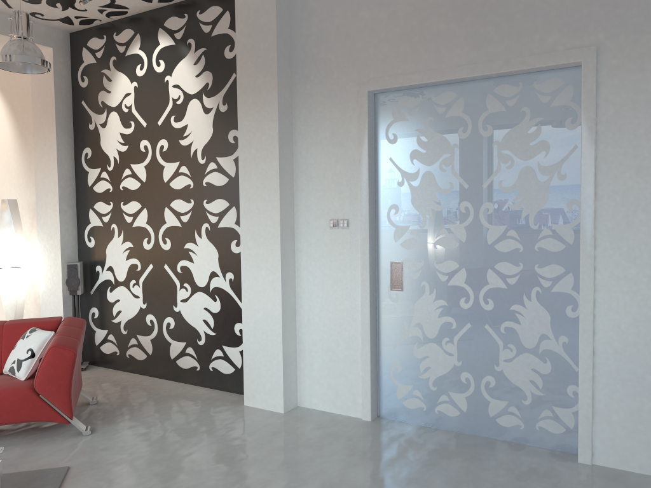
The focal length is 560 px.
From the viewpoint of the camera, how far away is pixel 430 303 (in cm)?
409

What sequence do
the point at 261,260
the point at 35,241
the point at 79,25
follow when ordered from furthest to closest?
the point at 35,241 > the point at 79,25 > the point at 261,260

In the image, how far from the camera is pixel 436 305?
407 cm

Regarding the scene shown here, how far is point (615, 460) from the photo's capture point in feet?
11.3

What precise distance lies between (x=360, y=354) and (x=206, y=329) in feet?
5.15

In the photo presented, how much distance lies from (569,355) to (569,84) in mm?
1721

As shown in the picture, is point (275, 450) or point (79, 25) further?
point (79, 25)

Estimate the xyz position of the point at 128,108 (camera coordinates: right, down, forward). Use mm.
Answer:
(-1924, -1317, 5495)

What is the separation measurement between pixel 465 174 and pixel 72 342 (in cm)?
308

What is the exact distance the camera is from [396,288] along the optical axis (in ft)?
13.9

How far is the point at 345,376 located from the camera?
4386 millimetres

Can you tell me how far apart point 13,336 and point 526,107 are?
4.20 metres

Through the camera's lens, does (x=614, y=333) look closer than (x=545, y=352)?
Yes

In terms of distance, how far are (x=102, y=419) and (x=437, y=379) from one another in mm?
2591

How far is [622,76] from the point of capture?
3300mm

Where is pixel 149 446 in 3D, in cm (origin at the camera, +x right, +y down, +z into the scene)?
(-121, 139, 387)

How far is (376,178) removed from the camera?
4.29 metres

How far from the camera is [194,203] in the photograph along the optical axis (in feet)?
16.8

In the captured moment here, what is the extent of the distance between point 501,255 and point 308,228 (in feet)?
4.94

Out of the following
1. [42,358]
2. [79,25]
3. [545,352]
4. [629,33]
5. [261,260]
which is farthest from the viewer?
[79,25]

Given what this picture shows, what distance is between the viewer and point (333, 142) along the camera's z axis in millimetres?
4327

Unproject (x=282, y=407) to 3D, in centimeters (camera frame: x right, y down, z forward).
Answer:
(-34, 130, 447)

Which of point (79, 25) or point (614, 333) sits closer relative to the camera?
point (614, 333)
